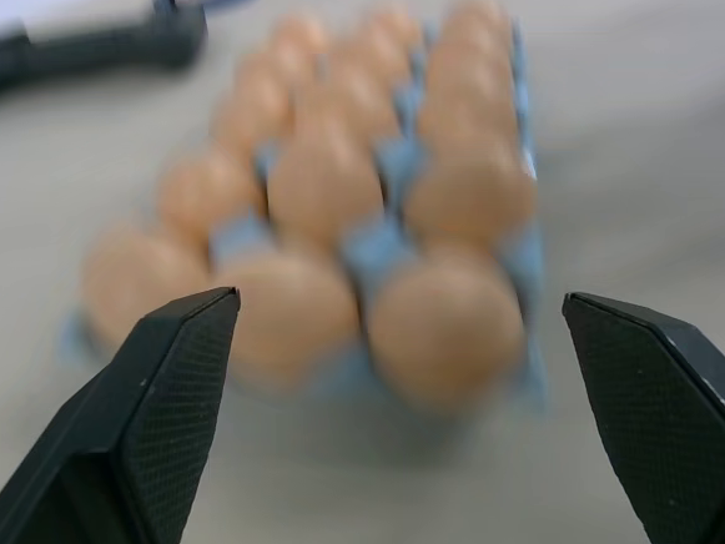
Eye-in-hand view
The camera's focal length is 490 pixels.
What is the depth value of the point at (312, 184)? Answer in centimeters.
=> 16 cm.
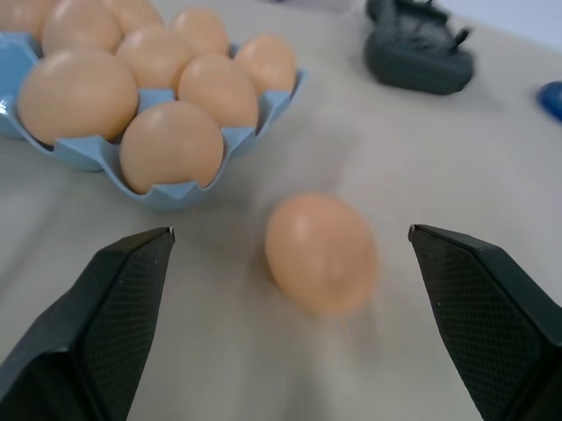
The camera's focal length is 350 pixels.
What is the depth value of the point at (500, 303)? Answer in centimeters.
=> 6 cm.
